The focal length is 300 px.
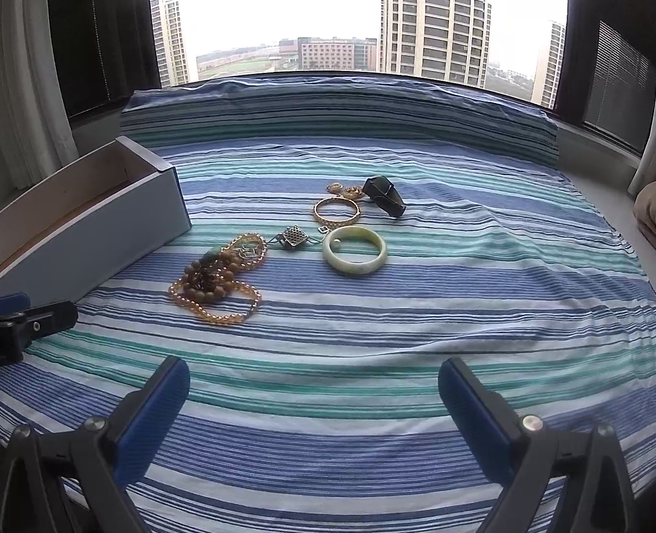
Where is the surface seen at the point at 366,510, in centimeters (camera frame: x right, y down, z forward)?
(3.1, 17.7, 16.6)

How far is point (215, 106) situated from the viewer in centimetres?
62.6

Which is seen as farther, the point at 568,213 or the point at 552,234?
the point at 568,213

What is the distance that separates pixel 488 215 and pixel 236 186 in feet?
1.359

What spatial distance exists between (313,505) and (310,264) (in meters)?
0.253

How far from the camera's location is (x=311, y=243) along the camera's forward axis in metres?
0.380

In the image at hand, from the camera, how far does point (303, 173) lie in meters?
0.518

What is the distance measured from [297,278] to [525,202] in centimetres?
44.8

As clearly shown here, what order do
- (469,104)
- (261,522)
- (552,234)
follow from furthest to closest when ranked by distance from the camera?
(469,104), (552,234), (261,522)

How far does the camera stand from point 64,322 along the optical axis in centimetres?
13.1

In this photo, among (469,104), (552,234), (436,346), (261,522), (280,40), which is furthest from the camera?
(280,40)

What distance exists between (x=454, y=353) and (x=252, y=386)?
18.7cm

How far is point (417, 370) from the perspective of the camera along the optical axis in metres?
0.253

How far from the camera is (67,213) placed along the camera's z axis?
449 mm

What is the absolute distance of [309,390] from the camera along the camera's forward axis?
241mm

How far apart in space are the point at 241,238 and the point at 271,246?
0.141 feet

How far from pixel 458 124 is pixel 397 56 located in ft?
0.910

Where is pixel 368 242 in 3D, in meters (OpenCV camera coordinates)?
(0.051, -0.031, 0.383)

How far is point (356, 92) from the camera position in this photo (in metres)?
0.608

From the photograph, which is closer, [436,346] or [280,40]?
[436,346]

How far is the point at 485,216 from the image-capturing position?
419mm

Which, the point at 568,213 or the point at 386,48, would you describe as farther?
the point at 386,48

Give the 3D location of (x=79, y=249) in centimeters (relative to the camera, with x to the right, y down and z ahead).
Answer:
(-29.9, -2.2, 27.4)
